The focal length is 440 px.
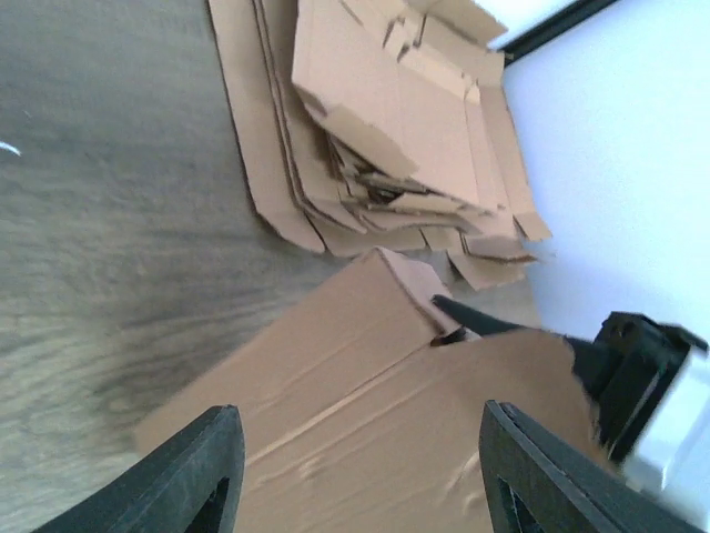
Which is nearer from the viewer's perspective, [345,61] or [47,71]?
[47,71]

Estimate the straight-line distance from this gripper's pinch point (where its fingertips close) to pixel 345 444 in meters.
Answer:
0.09

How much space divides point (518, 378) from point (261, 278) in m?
0.28

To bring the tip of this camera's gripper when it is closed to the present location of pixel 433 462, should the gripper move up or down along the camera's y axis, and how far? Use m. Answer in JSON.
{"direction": "down", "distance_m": 0.038}

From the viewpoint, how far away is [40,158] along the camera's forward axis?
288 mm

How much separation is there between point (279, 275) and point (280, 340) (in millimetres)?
203

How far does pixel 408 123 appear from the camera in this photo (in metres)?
0.55

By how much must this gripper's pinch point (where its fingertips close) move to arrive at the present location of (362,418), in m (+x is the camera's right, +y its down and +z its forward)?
(0.000, 0.026, 0.083)

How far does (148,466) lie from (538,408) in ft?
0.43

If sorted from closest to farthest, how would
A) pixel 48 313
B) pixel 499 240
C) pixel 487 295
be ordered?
1. pixel 48 313
2. pixel 487 295
3. pixel 499 240

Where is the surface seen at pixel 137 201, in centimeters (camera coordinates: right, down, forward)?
(-16.8, -5.2, 32.6)

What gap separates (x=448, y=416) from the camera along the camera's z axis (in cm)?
16.4

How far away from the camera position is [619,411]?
16.7cm

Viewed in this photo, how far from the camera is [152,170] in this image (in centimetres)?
34.1

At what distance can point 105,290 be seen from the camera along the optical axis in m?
0.30

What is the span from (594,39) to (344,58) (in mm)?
509

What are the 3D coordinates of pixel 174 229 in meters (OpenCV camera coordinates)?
(-0.146, -0.032, 0.342)

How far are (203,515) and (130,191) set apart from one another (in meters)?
0.30

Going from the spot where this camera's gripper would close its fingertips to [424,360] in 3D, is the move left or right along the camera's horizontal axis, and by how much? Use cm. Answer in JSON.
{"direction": "right", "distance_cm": 2.5}

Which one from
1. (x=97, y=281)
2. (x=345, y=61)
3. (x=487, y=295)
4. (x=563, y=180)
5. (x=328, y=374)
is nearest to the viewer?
(x=328, y=374)

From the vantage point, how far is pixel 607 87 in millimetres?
729

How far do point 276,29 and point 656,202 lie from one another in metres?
0.63

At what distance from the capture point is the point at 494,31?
74.4 cm

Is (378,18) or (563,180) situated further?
(563,180)

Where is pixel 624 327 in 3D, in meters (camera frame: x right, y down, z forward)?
(0.114, 0.024, 0.186)

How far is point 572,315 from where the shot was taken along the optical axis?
0.79m
